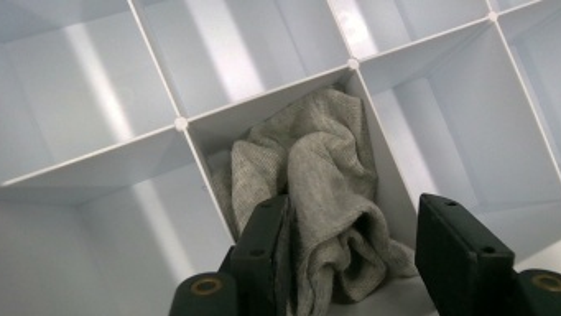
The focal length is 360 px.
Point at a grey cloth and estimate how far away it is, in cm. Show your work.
Location: (303, 153)
Edges: (270, 119), (368, 294)
Span in the image = sqrt((368 - 270)**2 + (294 - 119)**2) = 201 px
Actual span ~ 7.3 cm
Distance = focal length * actual span / span in the image = 360 * 7.3 / 201 = 13.1 cm
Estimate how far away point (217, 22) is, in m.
0.163
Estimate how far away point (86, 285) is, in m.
0.132
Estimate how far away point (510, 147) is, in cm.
14.9
